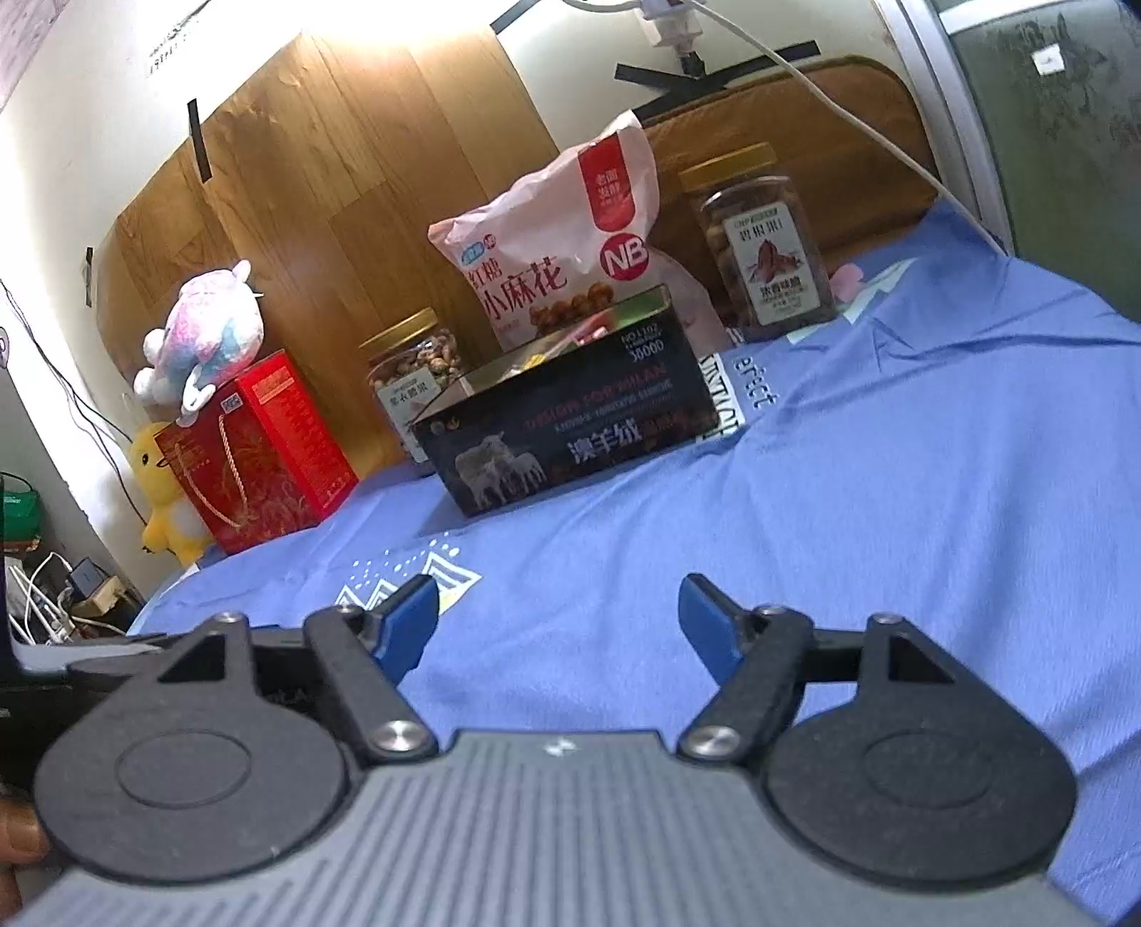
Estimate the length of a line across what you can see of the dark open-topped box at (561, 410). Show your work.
Physical size ≈ 20.3 cm
Endpoints: (431, 466), (695, 354)
Size in the image = √((695 − 431)² + (466 − 354)²) = 287 px
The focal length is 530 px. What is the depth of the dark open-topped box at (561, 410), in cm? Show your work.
Distance from the camera = focal length × physical size / size in the image = 530 × 20.3 / 287 = 37.5 cm
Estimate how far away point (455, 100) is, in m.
0.46
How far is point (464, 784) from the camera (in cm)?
4.8
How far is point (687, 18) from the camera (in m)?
0.37
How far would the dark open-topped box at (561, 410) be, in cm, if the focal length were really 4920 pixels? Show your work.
Distance from the camera = focal length × physical size / size in the image = 4920 × 20.3 / 287 = 348.0 cm
